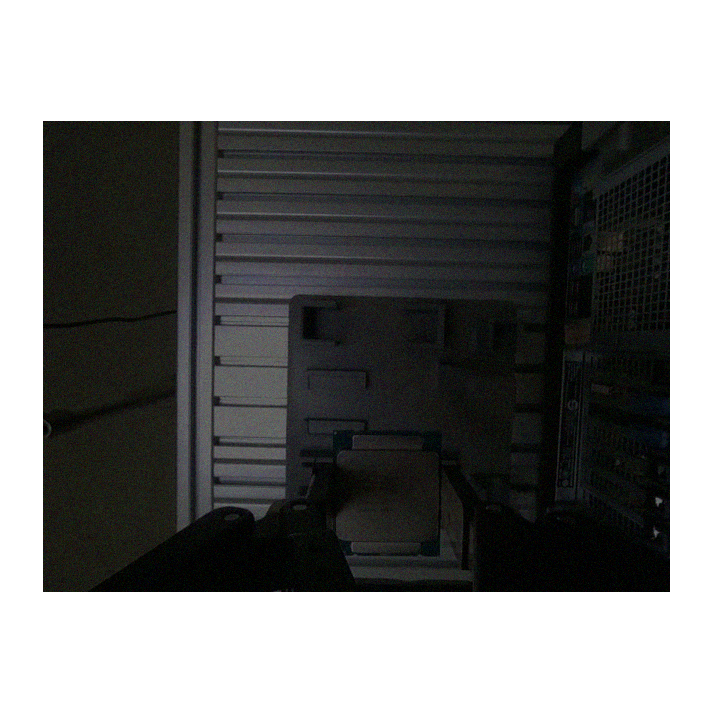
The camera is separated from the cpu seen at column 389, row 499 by 15.8 cm.
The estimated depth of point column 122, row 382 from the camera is 120.5 cm.
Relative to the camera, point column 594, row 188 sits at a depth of 31.5 cm.
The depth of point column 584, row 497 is 35.0 cm.
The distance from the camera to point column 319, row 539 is 9.4 cm.
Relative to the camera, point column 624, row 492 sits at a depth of 29.8 cm.
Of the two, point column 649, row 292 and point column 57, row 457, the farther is point column 57, row 457.
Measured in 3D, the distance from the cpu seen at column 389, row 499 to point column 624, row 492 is 24.5 cm.
